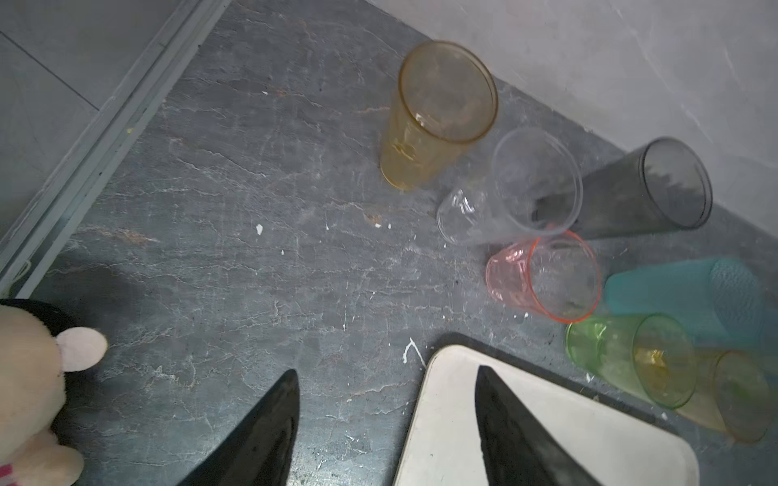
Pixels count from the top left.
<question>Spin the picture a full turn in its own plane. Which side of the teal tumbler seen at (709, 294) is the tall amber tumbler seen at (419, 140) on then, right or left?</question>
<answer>Left</answer>
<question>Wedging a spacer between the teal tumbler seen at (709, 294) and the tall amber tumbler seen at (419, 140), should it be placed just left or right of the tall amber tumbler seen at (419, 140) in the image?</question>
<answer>Right</answer>
